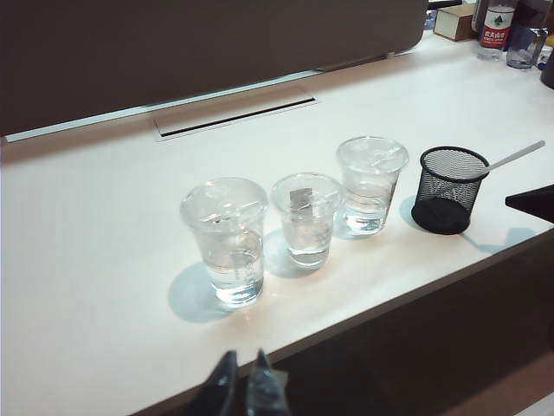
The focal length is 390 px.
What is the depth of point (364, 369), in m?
1.170
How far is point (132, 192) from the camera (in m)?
0.694
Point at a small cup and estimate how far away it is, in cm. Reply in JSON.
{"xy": [306, 198], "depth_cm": 49.6}
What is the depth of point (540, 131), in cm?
80.1
